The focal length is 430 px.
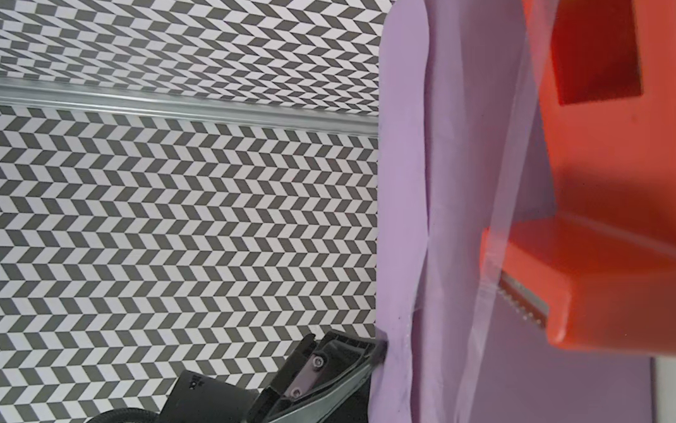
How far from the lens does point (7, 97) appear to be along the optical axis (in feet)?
2.61

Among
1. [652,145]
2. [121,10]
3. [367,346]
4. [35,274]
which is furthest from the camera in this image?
[35,274]

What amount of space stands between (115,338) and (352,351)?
688 mm

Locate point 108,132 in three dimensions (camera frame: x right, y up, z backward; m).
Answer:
(-0.378, 0.128, -0.809)

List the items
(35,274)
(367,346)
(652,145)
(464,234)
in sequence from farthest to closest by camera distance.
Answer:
1. (35,274)
2. (367,346)
3. (464,234)
4. (652,145)

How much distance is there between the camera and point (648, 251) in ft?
0.23

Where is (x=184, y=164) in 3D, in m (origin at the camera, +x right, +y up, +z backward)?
(-0.262, 0.079, -0.821)

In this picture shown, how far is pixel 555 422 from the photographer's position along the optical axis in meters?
0.12

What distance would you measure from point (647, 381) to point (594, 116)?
3.74 inches

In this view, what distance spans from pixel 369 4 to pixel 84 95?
1.778 feet

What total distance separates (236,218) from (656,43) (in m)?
0.80

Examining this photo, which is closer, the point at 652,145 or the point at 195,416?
the point at 652,145

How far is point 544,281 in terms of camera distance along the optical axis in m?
0.07

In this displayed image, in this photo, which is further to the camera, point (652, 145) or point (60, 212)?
point (60, 212)

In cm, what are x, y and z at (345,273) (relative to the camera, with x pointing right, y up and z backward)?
(2.4, -11.3, -84.2)

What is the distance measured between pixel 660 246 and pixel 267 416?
0.23 m

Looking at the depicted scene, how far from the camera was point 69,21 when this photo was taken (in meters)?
0.62

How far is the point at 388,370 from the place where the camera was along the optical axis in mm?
187

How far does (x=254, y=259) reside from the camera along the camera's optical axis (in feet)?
2.72

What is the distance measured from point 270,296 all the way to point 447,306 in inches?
29.00

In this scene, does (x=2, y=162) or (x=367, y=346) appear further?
(x=2, y=162)

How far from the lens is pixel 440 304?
0.12m

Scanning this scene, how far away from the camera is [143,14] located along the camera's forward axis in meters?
0.59
